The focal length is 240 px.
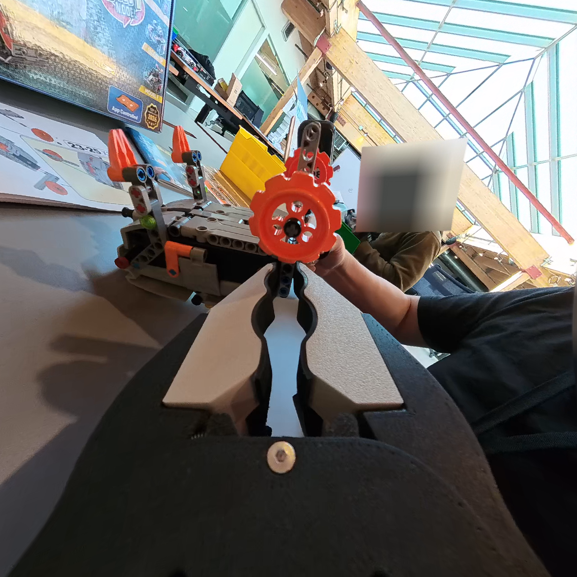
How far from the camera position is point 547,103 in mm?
4812

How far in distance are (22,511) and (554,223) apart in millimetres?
7508

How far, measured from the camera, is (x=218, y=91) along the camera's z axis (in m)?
2.707

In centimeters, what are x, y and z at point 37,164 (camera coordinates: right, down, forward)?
(-18.5, -9.1, 17.8)

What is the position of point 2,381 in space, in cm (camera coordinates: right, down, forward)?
(-11.2, 3.7, 9.5)

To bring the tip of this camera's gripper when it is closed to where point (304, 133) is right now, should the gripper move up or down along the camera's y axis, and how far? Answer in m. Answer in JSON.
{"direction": "up", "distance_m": 0.070}

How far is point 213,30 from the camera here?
4654 millimetres

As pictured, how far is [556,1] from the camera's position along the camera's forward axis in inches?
148.83

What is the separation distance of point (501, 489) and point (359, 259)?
918mm

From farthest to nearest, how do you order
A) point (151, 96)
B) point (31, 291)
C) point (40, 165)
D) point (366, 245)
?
point (366, 245), point (151, 96), point (40, 165), point (31, 291)

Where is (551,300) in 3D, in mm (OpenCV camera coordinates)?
(322, 14, 296)

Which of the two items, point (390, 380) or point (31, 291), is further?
point (31, 291)

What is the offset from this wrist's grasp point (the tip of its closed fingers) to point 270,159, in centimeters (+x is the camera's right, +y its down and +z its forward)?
(-3.8, -26.9, 37.9)

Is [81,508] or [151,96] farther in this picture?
[151,96]

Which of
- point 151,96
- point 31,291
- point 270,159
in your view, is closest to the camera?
point 31,291

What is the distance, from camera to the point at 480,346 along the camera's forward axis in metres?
0.310

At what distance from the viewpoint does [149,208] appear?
13.2 centimetres

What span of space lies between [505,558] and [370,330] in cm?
5.6

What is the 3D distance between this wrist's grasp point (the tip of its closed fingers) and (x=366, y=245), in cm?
100.9

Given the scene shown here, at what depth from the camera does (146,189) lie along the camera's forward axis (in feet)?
0.421

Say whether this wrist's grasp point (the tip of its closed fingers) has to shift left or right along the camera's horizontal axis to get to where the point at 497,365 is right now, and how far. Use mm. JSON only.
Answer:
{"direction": "right", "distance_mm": 240}

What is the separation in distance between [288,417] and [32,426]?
145mm

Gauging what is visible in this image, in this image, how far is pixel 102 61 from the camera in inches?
10.00

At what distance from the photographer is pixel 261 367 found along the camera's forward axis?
7.4 cm

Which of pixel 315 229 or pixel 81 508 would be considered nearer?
pixel 81 508

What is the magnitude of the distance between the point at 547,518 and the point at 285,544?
0.901 ft

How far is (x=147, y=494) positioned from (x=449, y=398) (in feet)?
0.239
